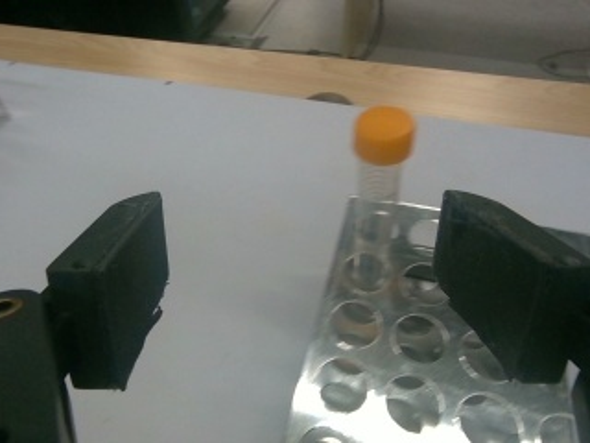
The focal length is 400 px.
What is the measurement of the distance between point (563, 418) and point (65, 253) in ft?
0.490

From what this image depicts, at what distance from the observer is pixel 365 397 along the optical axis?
0.138 meters

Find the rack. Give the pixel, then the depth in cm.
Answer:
[399, 351], 14.7 cm

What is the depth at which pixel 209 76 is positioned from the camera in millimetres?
422

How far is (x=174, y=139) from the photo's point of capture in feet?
1.092

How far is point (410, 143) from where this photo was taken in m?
0.138

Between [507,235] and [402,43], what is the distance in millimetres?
1784

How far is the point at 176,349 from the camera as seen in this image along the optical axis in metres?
0.224

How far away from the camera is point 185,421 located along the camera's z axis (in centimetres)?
20.1

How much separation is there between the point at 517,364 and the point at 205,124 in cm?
30.8

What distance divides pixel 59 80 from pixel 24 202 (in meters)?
0.167

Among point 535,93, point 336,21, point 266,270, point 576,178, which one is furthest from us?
point 336,21

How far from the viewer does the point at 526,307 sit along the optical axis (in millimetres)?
79

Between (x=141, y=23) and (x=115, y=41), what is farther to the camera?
(x=141, y=23)

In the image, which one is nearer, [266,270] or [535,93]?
[266,270]

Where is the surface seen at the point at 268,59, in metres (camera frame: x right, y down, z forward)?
(-0.030, -0.176, 0.434)

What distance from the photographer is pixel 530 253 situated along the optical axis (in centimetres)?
7.7

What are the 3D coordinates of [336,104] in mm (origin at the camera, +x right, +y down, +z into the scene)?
(35, -102, 351)
